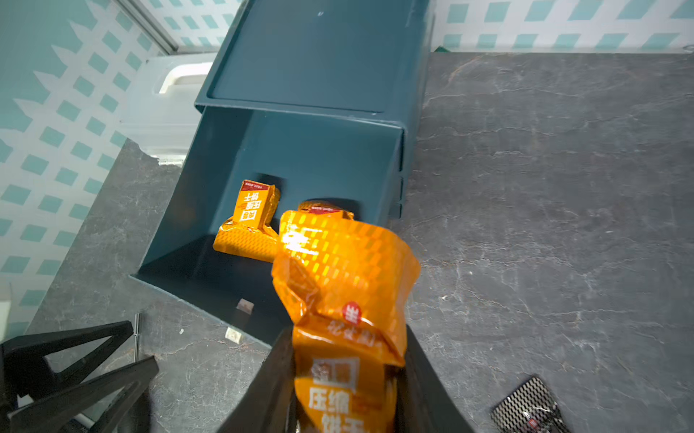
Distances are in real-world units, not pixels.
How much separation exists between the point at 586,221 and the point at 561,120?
14.9 centimetres

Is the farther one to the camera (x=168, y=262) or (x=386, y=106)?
(x=168, y=262)

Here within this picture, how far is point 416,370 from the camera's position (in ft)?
0.212

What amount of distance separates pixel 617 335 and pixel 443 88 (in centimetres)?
39.0

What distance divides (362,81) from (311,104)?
44 millimetres

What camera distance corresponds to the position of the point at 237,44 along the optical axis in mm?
238

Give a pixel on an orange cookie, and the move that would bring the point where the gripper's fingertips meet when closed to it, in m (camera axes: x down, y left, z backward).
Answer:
(343, 293), offset (-0.028, 0.000, 0.025)

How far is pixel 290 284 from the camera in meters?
0.073

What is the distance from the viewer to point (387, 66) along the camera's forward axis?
0.624 feet

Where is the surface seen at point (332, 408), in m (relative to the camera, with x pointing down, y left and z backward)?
(0.050, 0.002, -0.066)

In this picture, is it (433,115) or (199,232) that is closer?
(199,232)

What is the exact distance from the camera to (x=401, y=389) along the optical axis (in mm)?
66

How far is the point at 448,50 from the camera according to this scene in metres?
0.470

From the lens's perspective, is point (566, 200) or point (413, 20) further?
point (566, 200)

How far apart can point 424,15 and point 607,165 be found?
34.0 centimetres

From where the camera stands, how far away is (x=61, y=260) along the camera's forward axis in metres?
0.539

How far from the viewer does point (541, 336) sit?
0.293m

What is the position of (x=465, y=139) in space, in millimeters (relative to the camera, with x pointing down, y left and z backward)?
(-106, -198, -390)
